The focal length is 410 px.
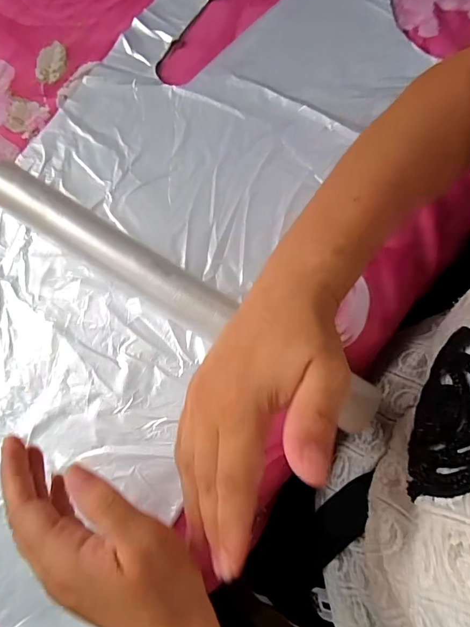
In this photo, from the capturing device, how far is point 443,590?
7.60 inches

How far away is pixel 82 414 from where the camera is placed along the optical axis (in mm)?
309

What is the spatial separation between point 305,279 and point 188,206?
0.18m

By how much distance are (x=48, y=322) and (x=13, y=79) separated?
0.864 ft

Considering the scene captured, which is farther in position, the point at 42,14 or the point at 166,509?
the point at 42,14

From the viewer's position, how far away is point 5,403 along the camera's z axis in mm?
303

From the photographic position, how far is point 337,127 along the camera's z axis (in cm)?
39.6

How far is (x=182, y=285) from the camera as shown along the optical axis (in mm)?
311

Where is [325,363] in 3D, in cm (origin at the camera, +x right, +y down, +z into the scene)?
(3.7, 2.2, 18.3)

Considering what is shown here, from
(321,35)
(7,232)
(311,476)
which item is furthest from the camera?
(321,35)

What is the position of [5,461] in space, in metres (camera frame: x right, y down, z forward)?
(-0.127, 0.081, 0.205)

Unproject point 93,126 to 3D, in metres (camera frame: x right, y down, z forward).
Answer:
(-0.141, -0.182, 0.381)

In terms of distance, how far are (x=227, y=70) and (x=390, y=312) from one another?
280mm

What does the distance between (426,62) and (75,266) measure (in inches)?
15.28

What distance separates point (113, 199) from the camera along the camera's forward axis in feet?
1.18

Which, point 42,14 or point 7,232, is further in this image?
point 42,14

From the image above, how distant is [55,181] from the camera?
1.191 ft

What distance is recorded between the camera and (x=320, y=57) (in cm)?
42.3

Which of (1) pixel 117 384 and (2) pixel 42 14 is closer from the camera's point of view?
(1) pixel 117 384

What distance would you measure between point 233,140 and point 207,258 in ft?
0.41

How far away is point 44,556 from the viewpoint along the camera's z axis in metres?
0.18

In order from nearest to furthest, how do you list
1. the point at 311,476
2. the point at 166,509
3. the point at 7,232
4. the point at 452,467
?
the point at 311,476 < the point at 452,467 < the point at 166,509 < the point at 7,232

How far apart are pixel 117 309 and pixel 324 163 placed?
0.754ft
